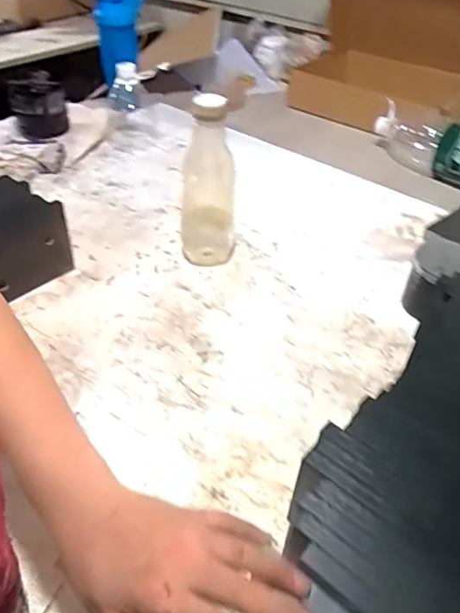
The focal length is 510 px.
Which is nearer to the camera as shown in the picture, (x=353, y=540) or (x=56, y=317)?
(x=353, y=540)

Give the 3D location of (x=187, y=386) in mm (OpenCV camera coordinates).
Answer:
(-47, 88, 563)

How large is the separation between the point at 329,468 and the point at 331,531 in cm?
4.8

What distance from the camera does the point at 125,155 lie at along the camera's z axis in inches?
39.85

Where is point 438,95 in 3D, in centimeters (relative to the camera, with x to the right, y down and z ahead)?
(51.1, -51.6, 124.5)

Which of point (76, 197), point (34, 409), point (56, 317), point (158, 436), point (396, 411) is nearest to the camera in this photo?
point (34, 409)

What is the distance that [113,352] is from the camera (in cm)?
59.9

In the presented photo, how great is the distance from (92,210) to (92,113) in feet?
1.463

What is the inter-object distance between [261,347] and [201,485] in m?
0.194

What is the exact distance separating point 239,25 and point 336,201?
1.065m

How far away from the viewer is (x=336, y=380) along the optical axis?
1.899ft

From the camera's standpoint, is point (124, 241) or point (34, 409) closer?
point (34, 409)

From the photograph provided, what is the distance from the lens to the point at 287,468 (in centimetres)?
49.0

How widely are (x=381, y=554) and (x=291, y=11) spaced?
1561 millimetres

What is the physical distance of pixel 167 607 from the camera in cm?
28.9

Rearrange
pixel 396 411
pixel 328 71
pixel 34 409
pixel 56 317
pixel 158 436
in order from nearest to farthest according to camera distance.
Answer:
pixel 34 409, pixel 396 411, pixel 158 436, pixel 56 317, pixel 328 71

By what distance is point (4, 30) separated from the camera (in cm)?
182.0

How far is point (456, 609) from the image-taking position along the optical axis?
317 millimetres

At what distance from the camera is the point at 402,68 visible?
4.143 feet

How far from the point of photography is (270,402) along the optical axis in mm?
550

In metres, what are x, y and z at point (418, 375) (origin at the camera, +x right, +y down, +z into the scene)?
(0.174, 0.063, 0.468)

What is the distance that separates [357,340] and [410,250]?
22.9 cm

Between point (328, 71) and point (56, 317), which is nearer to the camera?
point (56, 317)
